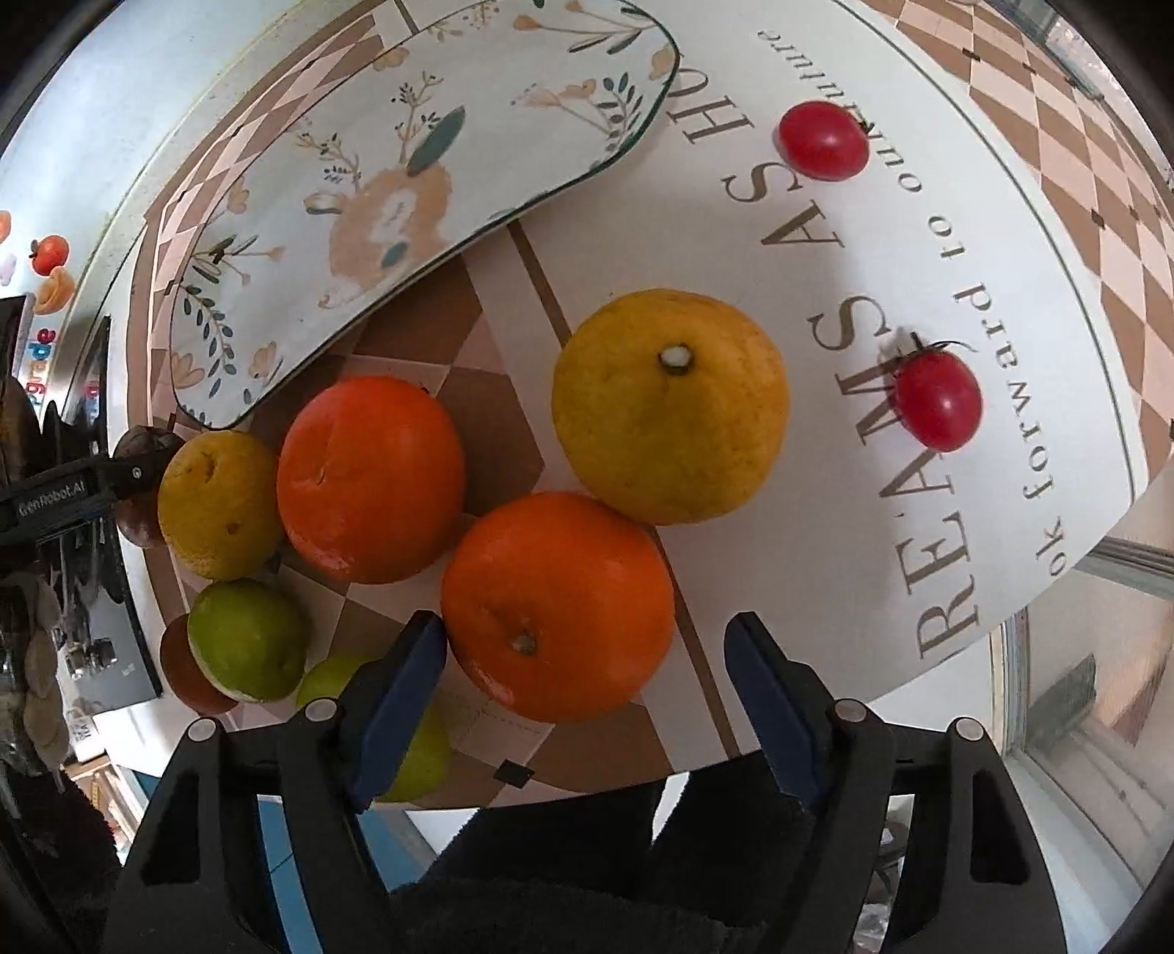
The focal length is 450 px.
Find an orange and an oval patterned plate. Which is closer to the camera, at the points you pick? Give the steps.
Orange: at (556, 594), depth ≈ 9.7 cm
Oval patterned plate: at (283, 269), depth ≈ 16.1 cm
Compare the depths: 9.7 < 16.1
Answer: orange
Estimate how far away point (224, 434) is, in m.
0.14
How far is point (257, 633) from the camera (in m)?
0.14
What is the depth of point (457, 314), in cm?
14.9
